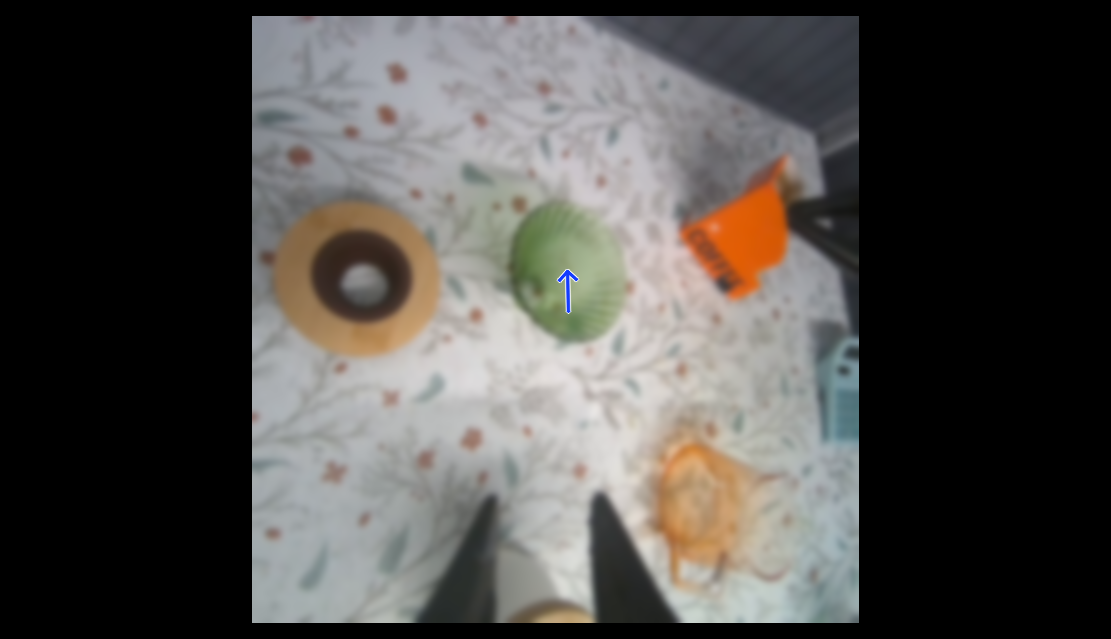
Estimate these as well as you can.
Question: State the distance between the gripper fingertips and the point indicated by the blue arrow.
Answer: approx. 21.8 centimeters

